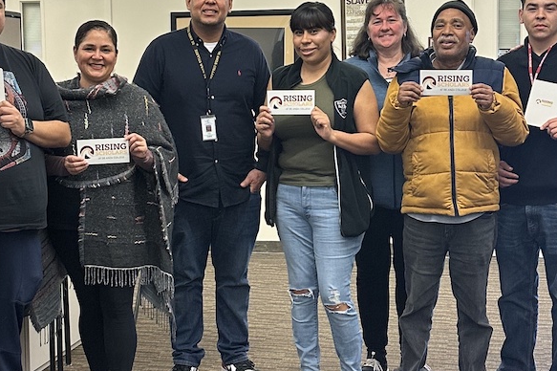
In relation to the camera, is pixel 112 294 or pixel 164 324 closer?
pixel 112 294

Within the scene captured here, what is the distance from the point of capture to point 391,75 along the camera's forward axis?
130 inches

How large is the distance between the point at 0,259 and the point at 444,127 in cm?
157

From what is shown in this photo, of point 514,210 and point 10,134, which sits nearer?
point 10,134

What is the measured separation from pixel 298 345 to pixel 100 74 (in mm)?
1290

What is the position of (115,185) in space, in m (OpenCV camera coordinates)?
(-0.58, 0.00, 2.88)

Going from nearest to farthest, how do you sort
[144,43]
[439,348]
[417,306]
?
[417,306] < [439,348] < [144,43]

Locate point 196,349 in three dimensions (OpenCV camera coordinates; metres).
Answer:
(-0.36, 0.71, 3.52)

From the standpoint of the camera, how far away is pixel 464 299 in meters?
3.01

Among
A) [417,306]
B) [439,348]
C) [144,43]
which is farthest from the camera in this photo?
[144,43]

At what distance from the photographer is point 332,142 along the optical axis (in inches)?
118

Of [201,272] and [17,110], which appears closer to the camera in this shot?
[17,110]

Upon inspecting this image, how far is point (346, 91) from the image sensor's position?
120 inches

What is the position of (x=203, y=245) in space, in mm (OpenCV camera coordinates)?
(-316, 250, 3413)

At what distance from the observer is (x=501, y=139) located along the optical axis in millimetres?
2884

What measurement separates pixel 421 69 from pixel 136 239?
1188 millimetres

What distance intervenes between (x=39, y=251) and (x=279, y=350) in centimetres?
159

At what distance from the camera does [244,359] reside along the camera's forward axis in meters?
3.52

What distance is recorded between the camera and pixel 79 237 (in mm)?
2848

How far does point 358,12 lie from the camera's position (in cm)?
643

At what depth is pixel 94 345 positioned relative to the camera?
3070 mm

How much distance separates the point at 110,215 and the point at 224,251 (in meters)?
0.69

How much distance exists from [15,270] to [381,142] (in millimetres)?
1345
